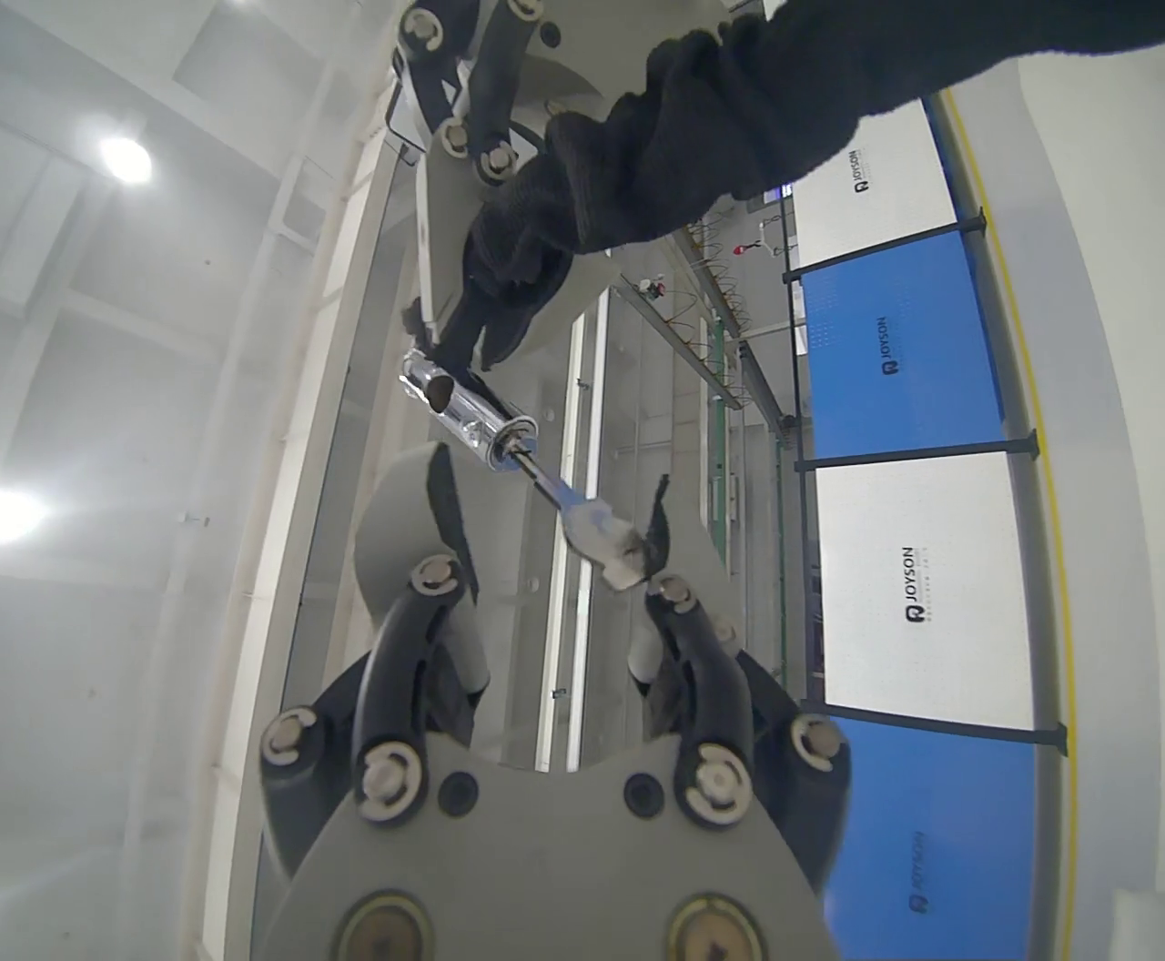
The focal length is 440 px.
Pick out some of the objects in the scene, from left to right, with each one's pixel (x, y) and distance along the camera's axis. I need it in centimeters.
1. ceiling light: [126, 159]; 271.8 cm
2. white banner panel: [888, 183]; 279.2 cm
3. blue banner panel: [898, 356]; 254.8 cm
4. white banner panel: [924, 596]; 222.9 cm
5. blue banner panel: [935, 861]; 191.3 cm

